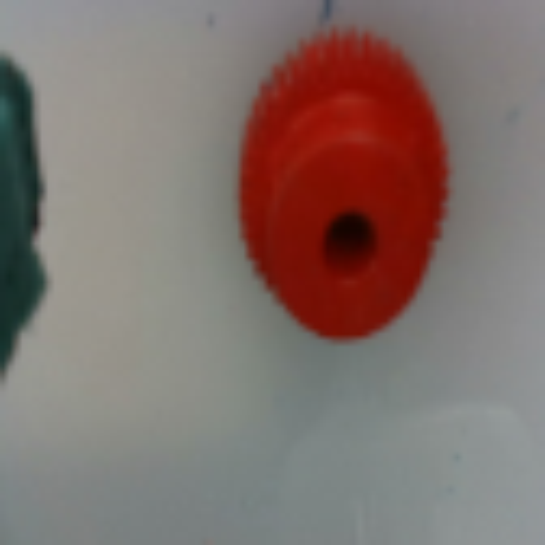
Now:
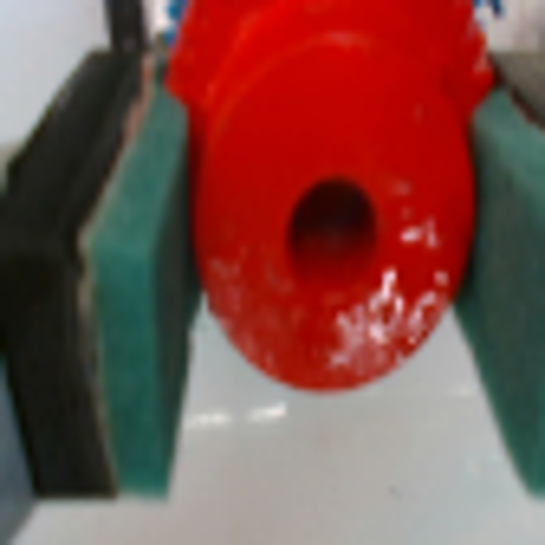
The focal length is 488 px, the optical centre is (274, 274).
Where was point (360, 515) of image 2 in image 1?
out of view
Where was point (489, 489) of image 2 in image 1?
out of view
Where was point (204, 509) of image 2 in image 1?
out of view
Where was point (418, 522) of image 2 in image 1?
out of view
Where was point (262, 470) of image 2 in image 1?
out of view
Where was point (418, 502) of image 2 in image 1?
out of view
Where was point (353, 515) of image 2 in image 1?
out of view
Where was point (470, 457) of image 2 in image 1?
out of view
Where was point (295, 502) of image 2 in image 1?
out of view
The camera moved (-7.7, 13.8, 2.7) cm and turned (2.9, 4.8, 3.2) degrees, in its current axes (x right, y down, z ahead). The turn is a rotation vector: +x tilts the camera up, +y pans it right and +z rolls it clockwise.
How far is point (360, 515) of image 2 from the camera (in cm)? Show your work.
Match in image 1: out of view, so can't triangulate
Depth ≈ 39.7 cm
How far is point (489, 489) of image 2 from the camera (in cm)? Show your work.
Match in image 1: out of view, so can't triangulate
Depth ≈ 38.9 cm
